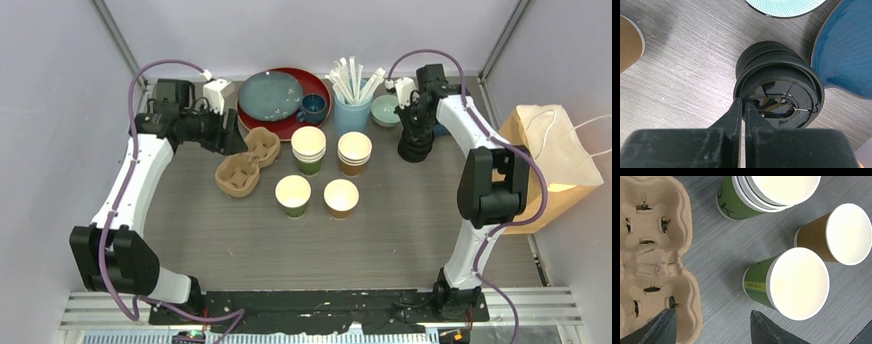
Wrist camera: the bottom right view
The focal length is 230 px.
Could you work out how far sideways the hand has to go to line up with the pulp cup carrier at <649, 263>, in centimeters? 7.0 cm left.
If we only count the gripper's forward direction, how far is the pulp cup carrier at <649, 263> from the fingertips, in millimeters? Approximately 99 mm.
